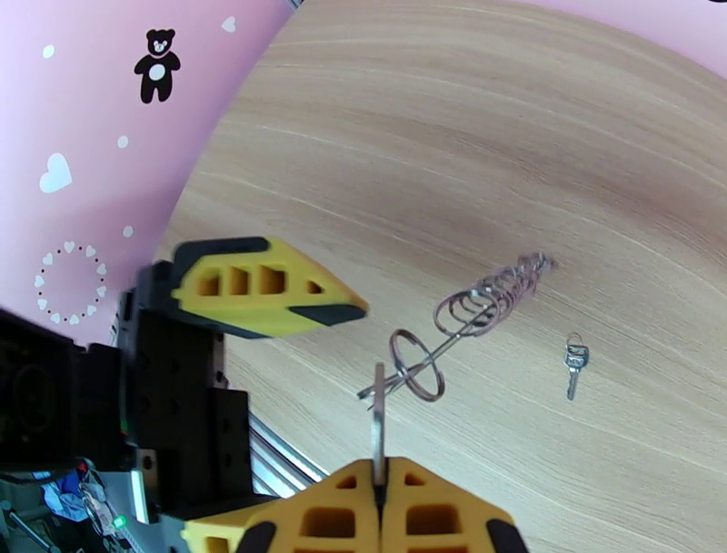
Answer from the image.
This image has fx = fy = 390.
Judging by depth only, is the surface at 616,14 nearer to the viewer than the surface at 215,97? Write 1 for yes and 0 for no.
1
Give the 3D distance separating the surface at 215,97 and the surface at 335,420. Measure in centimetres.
63.7cm
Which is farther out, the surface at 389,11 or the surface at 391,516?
The surface at 389,11
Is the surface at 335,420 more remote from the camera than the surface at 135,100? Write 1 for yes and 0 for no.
0
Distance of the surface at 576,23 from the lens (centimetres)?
38.1cm
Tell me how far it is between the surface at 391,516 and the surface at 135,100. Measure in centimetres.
72.6cm
